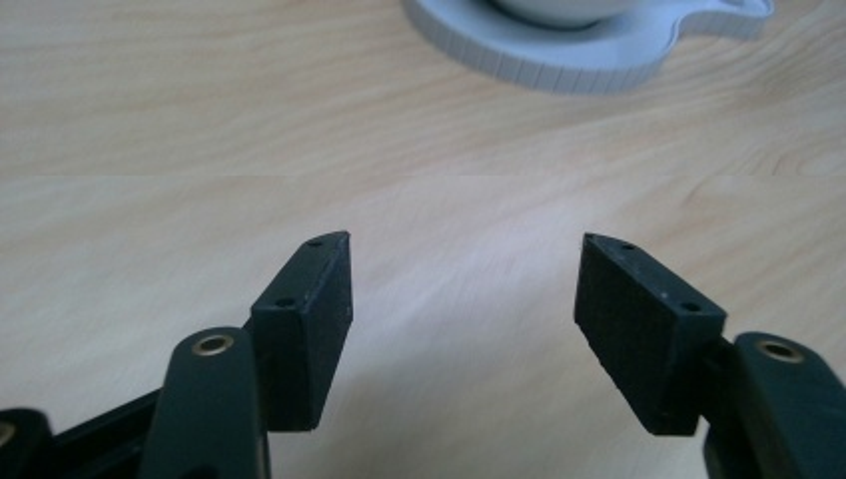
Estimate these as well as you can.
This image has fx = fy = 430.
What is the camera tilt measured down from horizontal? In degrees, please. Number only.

54

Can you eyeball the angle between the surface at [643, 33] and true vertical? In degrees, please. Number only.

90

